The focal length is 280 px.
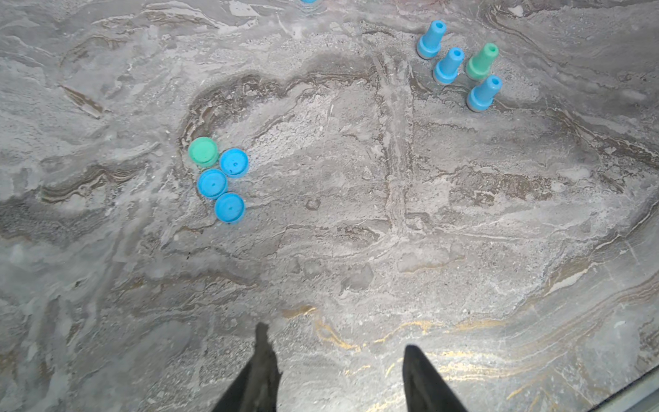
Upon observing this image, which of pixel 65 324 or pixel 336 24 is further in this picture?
pixel 336 24

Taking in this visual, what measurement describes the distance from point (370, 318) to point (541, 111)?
0.994 ft

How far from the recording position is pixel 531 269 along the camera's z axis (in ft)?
0.894

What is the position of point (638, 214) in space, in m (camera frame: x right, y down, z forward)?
(0.341, 0.009, 0.298)

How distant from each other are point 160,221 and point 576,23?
0.553 meters

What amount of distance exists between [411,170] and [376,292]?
0.400 feet

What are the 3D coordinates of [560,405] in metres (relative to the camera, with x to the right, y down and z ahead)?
(0.203, 0.164, 0.243)

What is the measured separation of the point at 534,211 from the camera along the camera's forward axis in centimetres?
28.9

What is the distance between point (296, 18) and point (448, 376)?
1.257ft

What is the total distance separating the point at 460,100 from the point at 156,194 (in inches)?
13.02

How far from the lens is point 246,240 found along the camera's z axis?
10.21 inches

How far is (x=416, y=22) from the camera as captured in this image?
34.4 cm

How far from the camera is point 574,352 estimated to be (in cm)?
25.5

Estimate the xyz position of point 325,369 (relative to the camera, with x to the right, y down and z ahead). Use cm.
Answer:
(-0.3, 12.7, 23.7)

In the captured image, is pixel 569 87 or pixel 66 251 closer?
pixel 66 251

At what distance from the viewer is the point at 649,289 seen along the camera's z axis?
0.276 metres

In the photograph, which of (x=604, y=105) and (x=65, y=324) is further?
(x=604, y=105)

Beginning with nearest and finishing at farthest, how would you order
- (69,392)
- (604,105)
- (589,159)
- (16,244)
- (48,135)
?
(69,392), (16,244), (48,135), (589,159), (604,105)

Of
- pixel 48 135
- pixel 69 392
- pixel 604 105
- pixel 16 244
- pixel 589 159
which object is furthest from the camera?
pixel 604 105

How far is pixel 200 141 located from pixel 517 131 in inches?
13.44

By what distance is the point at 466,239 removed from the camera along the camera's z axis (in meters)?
0.276

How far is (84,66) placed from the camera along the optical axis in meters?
0.293

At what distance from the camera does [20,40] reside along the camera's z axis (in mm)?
296
